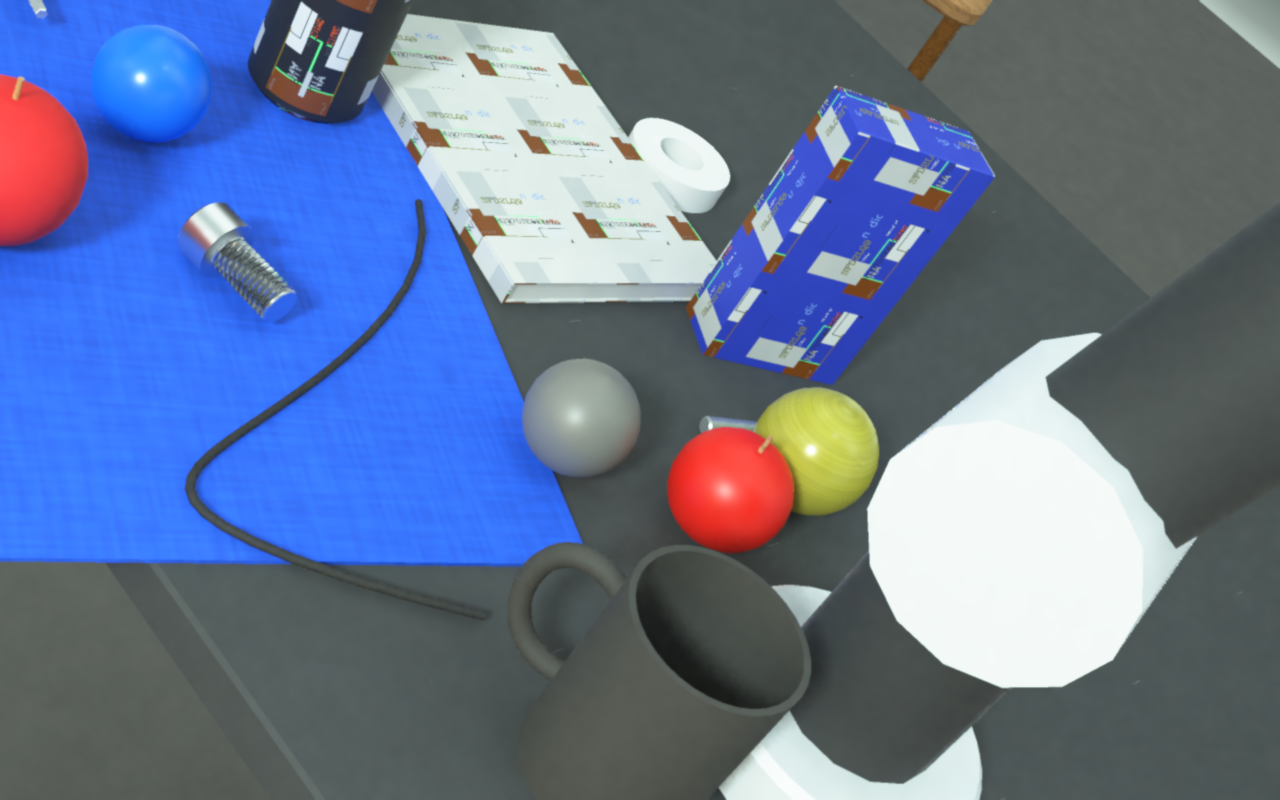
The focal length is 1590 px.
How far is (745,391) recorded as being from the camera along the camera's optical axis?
35.39 inches

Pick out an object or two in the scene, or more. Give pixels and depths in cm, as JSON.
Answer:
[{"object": "book", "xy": [535, 168], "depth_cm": 92.5}]

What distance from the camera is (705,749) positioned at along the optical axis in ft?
1.916

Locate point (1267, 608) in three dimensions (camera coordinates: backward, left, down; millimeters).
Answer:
(-1011, -399, 133)

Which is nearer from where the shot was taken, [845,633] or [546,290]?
[845,633]

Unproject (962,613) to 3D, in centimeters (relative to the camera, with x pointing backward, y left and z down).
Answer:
(-59.3, -12.0, 8.0)

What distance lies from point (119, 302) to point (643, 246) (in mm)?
321

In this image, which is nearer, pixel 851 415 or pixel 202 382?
pixel 202 382

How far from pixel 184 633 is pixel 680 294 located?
401 mm

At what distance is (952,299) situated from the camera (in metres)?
1.102

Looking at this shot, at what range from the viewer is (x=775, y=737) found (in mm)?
664

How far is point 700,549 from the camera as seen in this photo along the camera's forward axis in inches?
24.61

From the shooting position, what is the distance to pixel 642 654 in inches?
22.59

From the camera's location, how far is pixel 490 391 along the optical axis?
0.787 m

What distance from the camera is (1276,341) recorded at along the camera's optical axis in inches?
20.38

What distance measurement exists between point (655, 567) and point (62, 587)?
3.195ft

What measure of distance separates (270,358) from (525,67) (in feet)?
1.148

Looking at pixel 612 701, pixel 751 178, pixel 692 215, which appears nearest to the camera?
pixel 612 701
